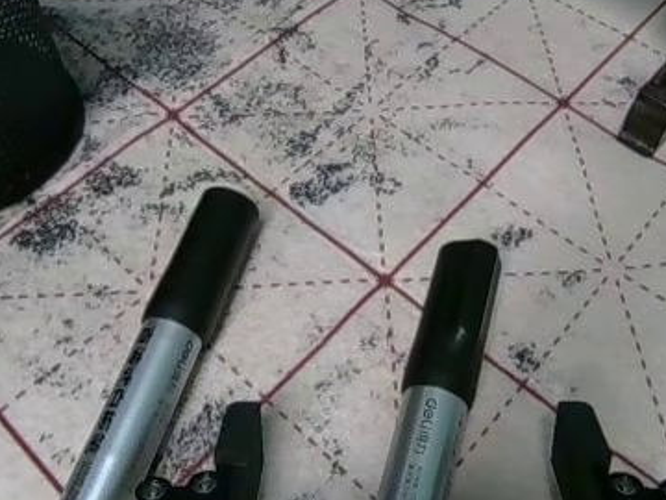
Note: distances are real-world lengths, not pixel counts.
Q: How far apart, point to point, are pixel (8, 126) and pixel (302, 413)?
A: 0.124 meters
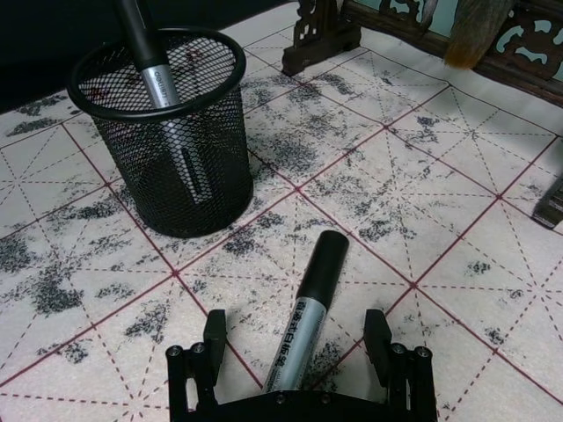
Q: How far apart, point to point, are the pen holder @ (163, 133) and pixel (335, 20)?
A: 0.259 meters
